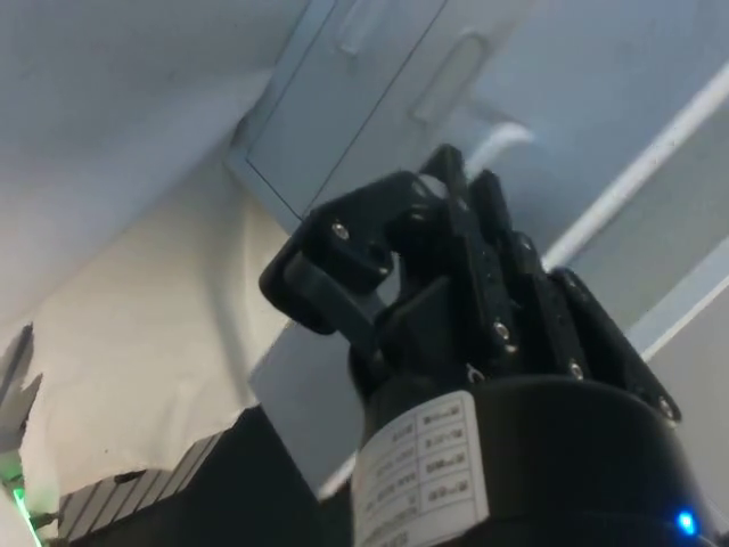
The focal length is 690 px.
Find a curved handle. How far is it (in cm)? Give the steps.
Location: (464, 59)
Endpoints: (422, 123), (480, 36)
Size in pixels = sqrt((480 - 422)**2 + (123 - 36)**2) = 105 px
Actual size ~ 6.6 cm
Distance = focal length * actual size / size in pixels = 690 * 6.6 / 105 = 43.4 cm
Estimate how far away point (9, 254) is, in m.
0.499
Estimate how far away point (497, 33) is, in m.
0.442
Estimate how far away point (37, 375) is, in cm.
62.5
